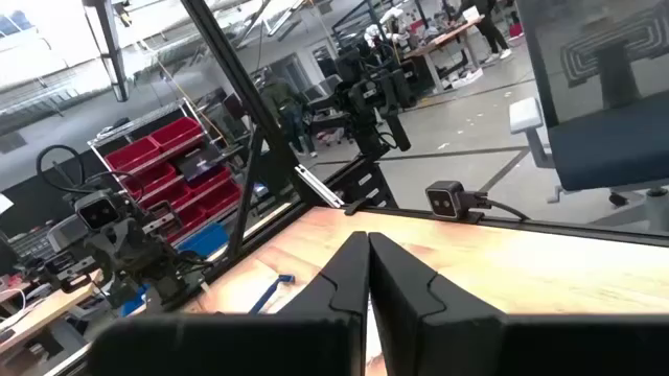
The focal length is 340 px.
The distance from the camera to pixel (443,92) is 513.0 cm.
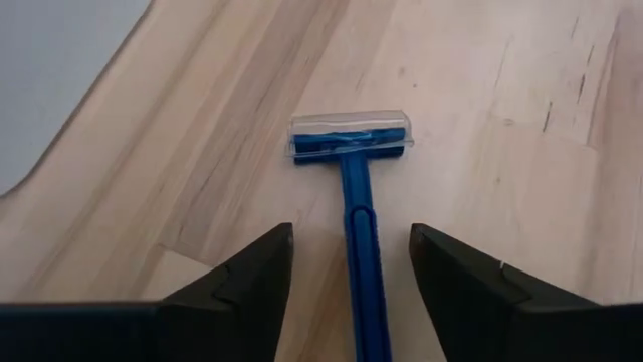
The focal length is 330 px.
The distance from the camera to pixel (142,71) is 12.9 cm.
